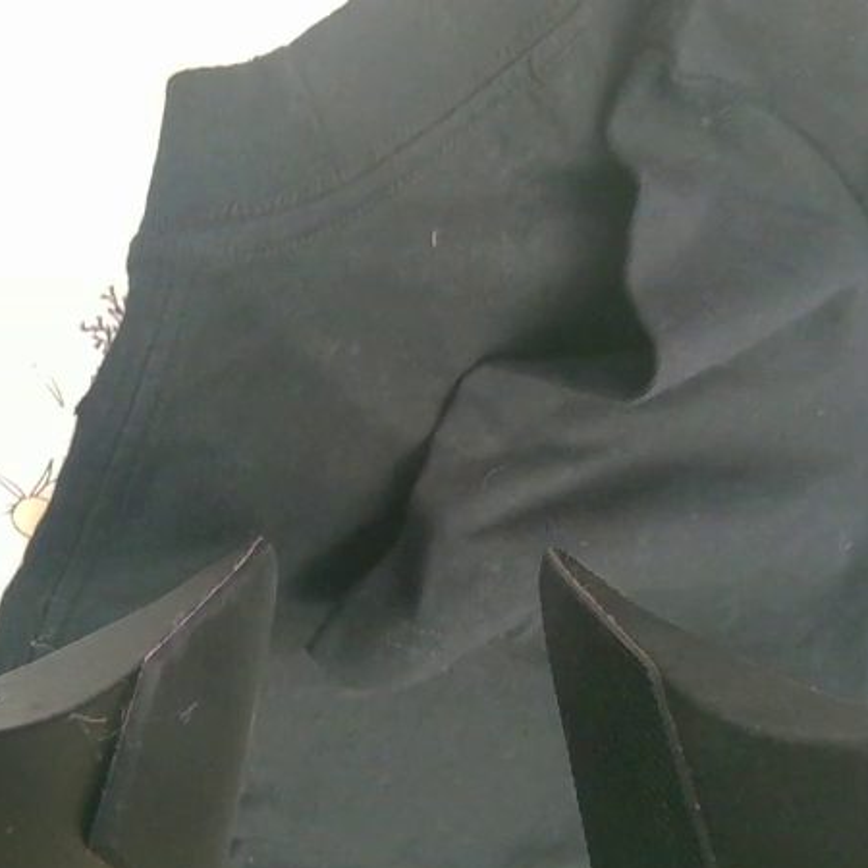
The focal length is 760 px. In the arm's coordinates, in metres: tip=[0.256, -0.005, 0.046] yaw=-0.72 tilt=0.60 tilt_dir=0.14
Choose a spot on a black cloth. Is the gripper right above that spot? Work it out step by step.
Black cloth: at (651, 288)
Spot straight below the gripper: (343, 491)
Error right in the image ≈ 0.072 m
Error up in the image ≈ 0.043 m
Image right, in the arm's axes = (cos(yaw), sin(yaw)) = (cos(-0.72), sin(-0.72)) = (0.752, -0.659)
Image up, in the arm's axes = (-sin(yaw), cos(yaw)) = (0.659, 0.752)
Move = error right × image right + error up × image up = 0.072 × (0.752, -0.659) + 0.043 × (0.659, 0.752) = (0.082, -0.015) m
Target = tip + move = (0.256, -0.005) + (0.082, -0.015) = (0.338, -0.020) m
Length of the move = √(0.082² + (-0.015)²) = 0.083 m
Lined up (within 0.02 m)? 0.083 ≥ 0.02, so no
